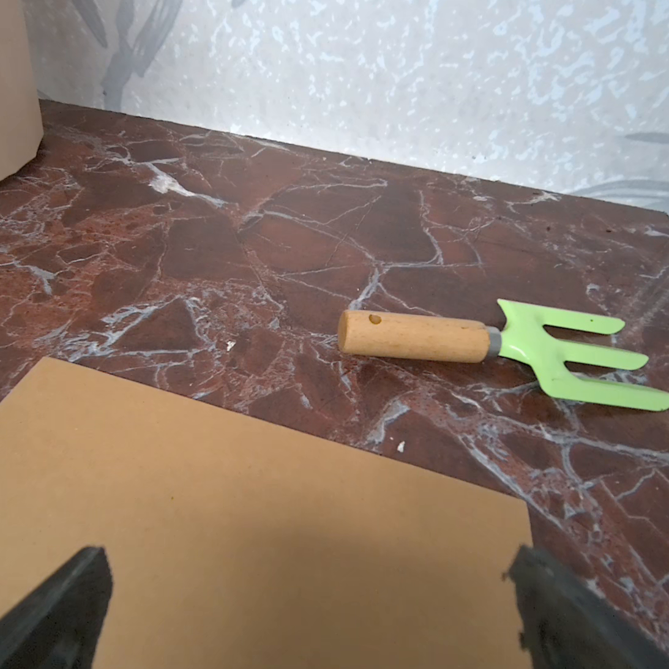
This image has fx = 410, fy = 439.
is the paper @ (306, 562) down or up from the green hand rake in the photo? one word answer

down

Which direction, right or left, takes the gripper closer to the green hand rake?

right

